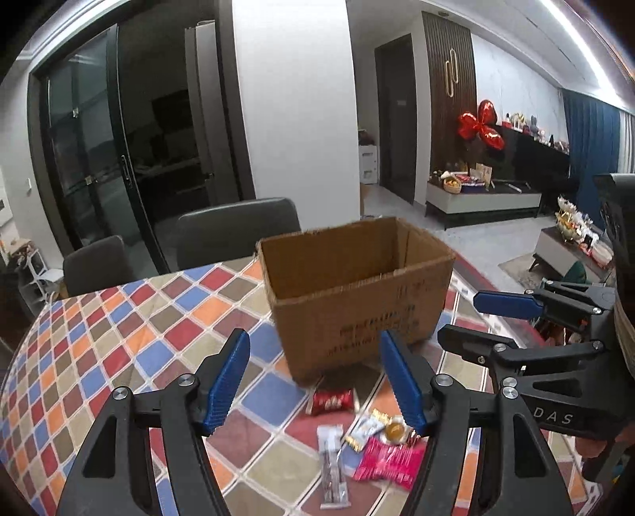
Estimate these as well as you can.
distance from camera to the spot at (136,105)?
94.6 centimetres.

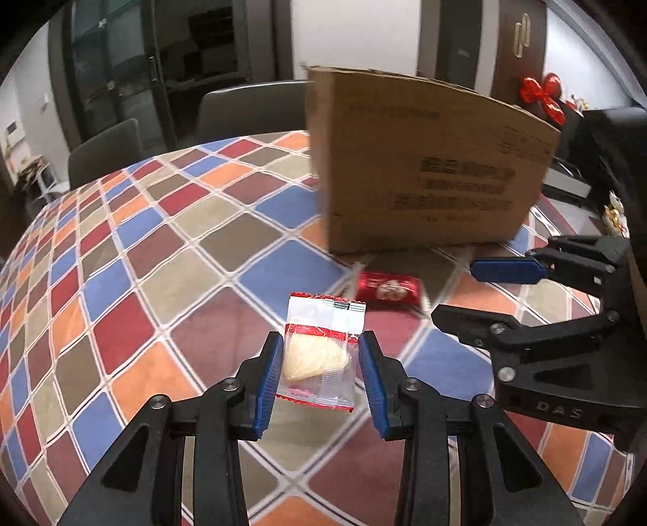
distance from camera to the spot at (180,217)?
27.3 centimetres.

